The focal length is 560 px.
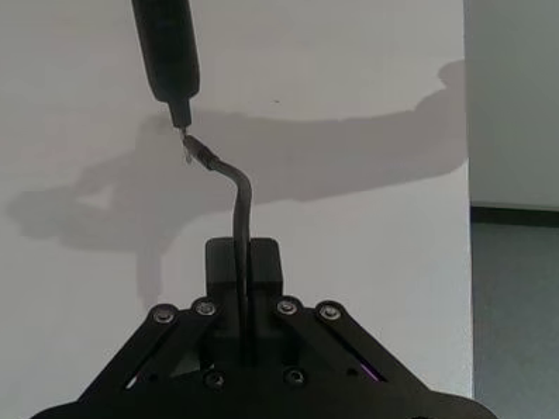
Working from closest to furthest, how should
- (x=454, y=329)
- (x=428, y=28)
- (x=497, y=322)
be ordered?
(x=454, y=329) → (x=428, y=28) → (x=497, y=322)

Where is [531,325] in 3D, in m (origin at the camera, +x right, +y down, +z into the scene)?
(0.515, 0.239, 1.189)

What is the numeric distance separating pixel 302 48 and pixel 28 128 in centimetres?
26.3

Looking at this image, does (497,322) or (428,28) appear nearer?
(428,28)

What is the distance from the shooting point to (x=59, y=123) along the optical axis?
47.6 centimetres

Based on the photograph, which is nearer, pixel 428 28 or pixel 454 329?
pixel 454 329

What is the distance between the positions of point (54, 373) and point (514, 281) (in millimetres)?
1138

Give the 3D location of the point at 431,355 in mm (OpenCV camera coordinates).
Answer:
(86, 83, 325)

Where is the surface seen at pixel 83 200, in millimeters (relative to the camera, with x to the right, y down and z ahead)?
(-152, -7, 420)

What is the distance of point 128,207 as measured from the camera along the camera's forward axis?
41.5cm

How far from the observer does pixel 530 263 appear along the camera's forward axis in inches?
50.88

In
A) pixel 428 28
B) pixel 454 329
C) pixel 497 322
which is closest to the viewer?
pixel 454 329

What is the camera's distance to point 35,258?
0.38 m

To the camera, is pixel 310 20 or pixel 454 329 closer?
pixel 454 329

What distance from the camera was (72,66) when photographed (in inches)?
20.89

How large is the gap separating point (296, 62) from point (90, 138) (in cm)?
20.0

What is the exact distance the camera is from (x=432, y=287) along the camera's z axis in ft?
1.16

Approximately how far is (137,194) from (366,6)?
314 mm

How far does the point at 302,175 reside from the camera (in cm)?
42.4

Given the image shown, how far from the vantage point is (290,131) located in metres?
0.46

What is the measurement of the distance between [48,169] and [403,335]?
0.991 ft

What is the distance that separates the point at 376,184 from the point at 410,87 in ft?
0.39

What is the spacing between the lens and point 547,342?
1164 mm
